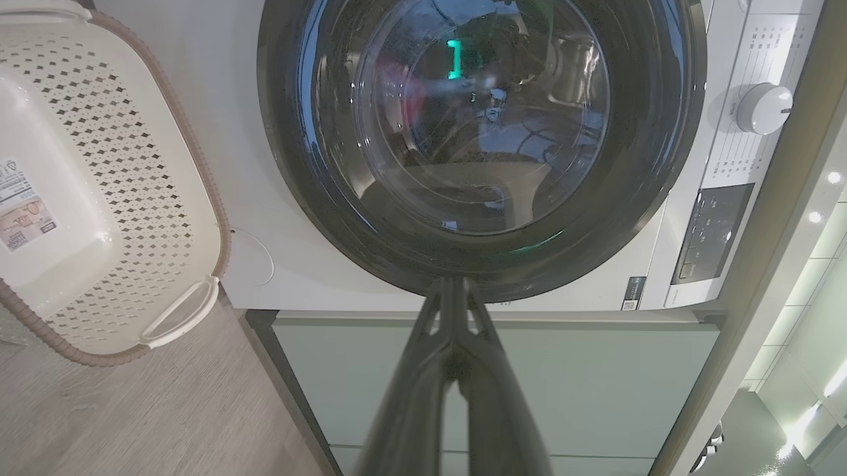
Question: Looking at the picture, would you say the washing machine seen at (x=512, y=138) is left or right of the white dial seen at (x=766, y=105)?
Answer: Left.

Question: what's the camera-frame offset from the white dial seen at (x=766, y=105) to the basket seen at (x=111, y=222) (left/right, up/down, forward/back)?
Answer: Left by 30.8 inches, down by 5.0 inches and forward by 2.0 inches.

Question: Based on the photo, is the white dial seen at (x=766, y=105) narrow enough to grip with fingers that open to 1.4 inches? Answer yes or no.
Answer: No.

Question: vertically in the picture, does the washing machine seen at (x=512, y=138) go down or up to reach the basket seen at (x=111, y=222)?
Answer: Down.

